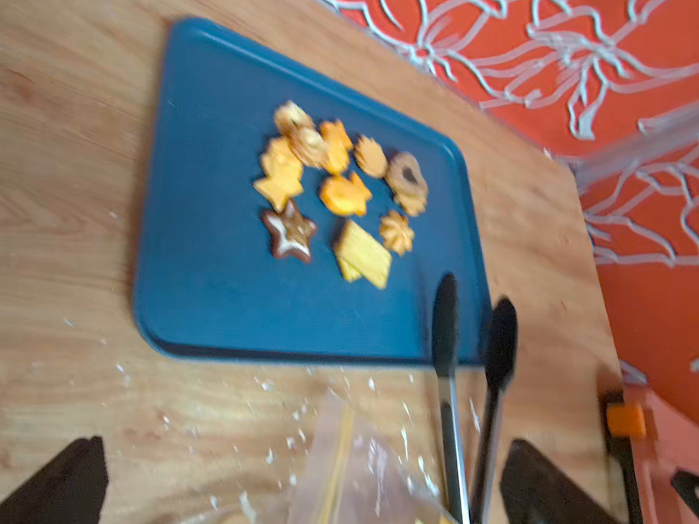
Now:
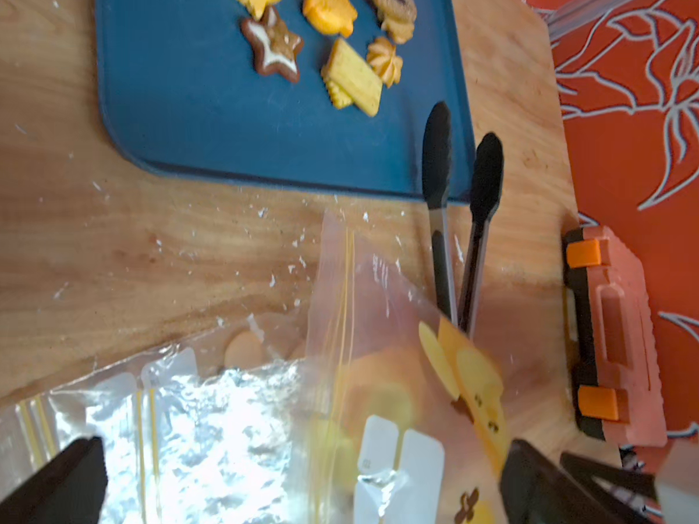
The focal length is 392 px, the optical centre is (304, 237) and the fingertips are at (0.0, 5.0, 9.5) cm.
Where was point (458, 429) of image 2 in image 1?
out of view
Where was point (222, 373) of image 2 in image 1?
out of view
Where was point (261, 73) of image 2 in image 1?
[277, 256]
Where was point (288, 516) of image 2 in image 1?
out of view
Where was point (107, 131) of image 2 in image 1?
[136, 319]
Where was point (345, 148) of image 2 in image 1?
[353, 318]
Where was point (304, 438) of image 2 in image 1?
out of view
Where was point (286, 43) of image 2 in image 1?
[300, 232]
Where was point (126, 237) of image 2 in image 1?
[138, 415]
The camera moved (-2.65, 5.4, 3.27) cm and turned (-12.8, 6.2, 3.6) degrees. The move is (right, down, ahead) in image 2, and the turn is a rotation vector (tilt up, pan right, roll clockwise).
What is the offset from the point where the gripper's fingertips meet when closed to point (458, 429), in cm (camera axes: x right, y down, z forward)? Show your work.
Match in image 1: out of view, so can't triangulate
Estimated depth ≈ 25.0 cm
Right of the camera ≈ 9.8 cm
Down from the camera ≈ 11.5 cm
From the fingertips = (right, down, depth) - fingertips = (9.8, 11.5, 25.0) - (0.0, 5.0, 9.5) = (9.8, 6.5, 15.5) cm
Between the fingers? no
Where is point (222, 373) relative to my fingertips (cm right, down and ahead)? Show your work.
Match in image 1: out of view, so can't triangulate
Estimated depth ≈ 22.8 cm
Right of the camera ≈ -4.8 cm
Down from the camera ≈ 7.4 cm
From the fingertips = (right, down, depth) - fingertips = (-4.8, 7.4, 22.8) - (0.0, 5.0, 9.5) = (-4.8, 2.4, 13.3) cm
Between the fingers? no
